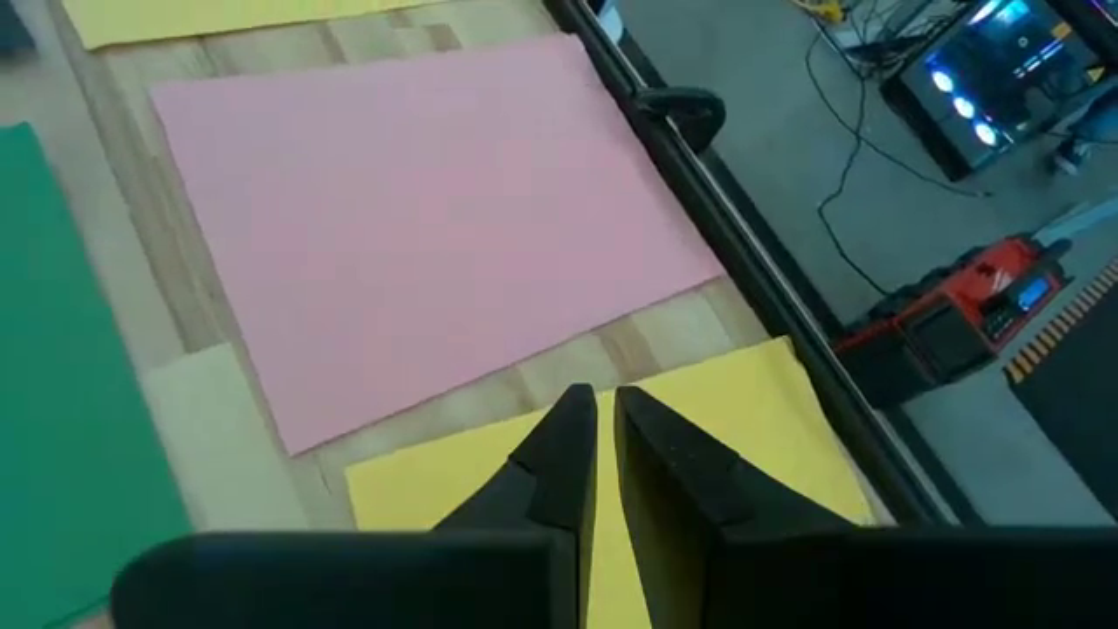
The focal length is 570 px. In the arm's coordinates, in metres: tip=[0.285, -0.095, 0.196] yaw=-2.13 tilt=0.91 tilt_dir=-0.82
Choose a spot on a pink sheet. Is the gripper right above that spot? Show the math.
Pink sheet: at (441, 212)
Where the gripper would land: (445, 544)
Offset right in the picture ≈ -0.022 m
Offset up in the picture ≈ 0.194 m
Picture right, in the arm's axes = (cos(yaw), sin(yaw)) = (cos(-2.13), sin(-2.13)) = (-0.531, -0.848)
Picture up, in the arm's axes = (-sin(yaw), cos(yaw)) = (0.848, -0.531)
Move = offset right × picture right + offset up × picture up = -0.022 × (-0.531, -0.848) + 0.194 × (0.848, -0.531) = (0.176, -0.084) m
Goal = tip + move = (0.285, -0.095) + (0.176, -0.084) = (0.461, -0.179) m
Distance to move = √(0.176² + (-0.084)²) = 0.195 m
Lined up (within 0.02 m)? 0.195 ≥ 0.02, so no
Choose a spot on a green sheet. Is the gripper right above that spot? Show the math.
Green sheet: at (91, 505)
Where the gripper would land: (445, 544)
Offset right in the picture ≈ -0.149 m
Offset up in the picture ≈ 0.008 m
Picture right, in the arm's axes = (cos(yaw), sin(yaw)) = (cos(-2.13), sin(-2.13)) = (-0.531, -0.848)
Picture up, in the arm's axes = (-sin(yaw), cos(yaw)) = (0.848, -0.531)
Move = offset right × picture right + offset up × picture up = -0.149 × (-0.531, -0.848) + 0.008 × (0.848, -0.531) = (0.086, 0.122) m
Goal = tip + move = (0.285, -0.095) + (0.086, 0.122) = (0.371, 0.027) m
Distance to move = √(0.086² + 0.122²) = 0.149 m
Lined up (within 0.02 m)? 0.149 ≥ 0.02, so no
